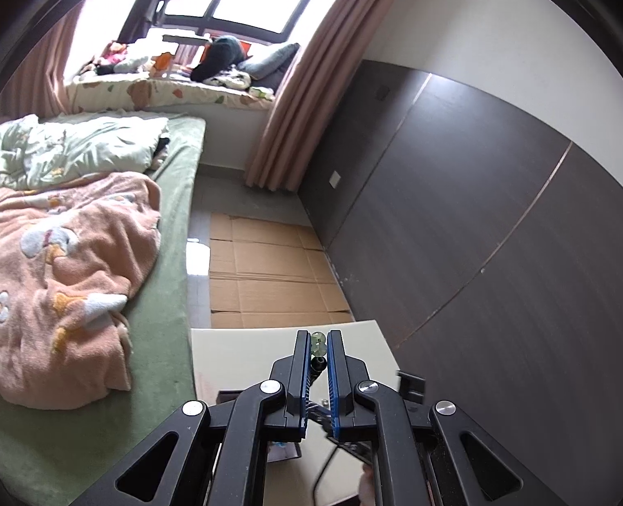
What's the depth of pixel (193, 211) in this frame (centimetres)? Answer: 132.9
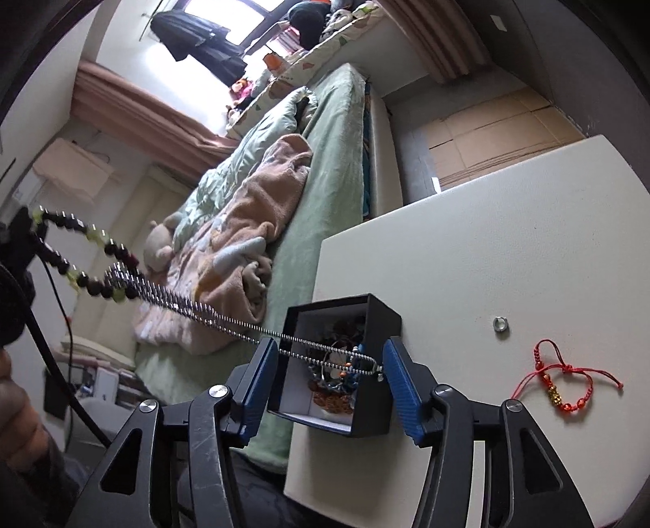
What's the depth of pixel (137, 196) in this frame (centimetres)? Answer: 176.1
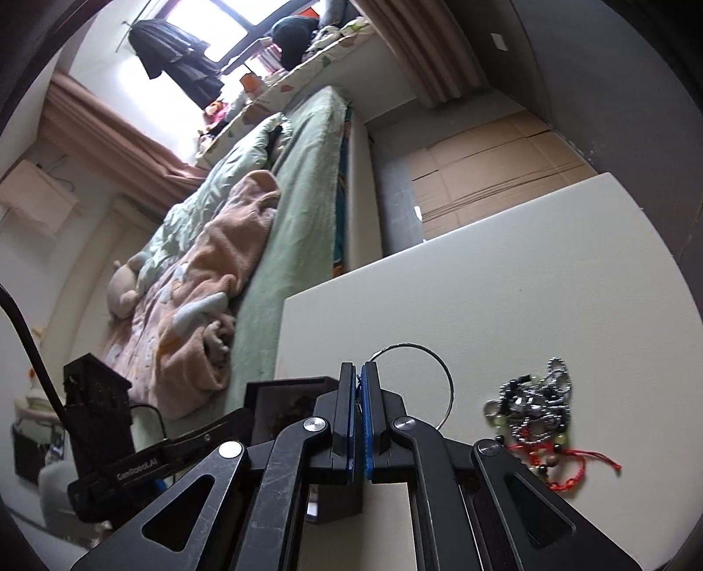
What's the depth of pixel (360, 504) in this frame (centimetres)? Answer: 17.9
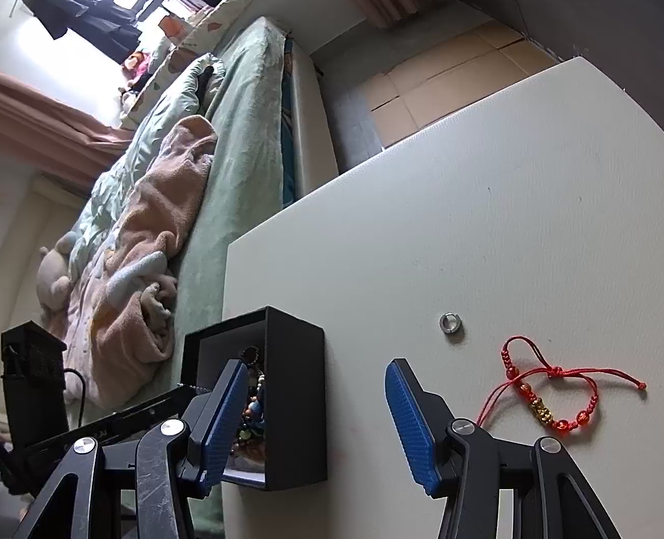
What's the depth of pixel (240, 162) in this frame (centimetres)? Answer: 47.8
